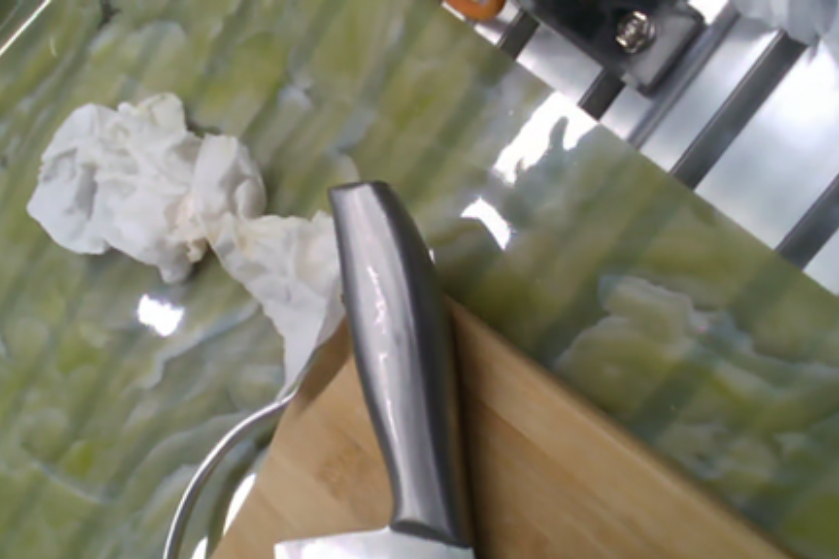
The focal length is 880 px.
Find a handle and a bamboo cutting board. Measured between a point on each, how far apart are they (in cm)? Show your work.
Handle: at (395, 297), depth: about 25.5 cm
Bamboo cutting board: at (593, 515), depth: about 25.4 cm
Difference in the image plane: about 8.5 cm
Depth difference = 25.5 - 25.4 = 0.1 cm
Straight-line distance = sqrt(difference in the image plane^2 + depth difference^2) = sqrt(8.5^2 + 0.1^2) = 8.5 cm
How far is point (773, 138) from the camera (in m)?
0.254
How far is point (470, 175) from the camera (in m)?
0.305
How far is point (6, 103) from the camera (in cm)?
45.1
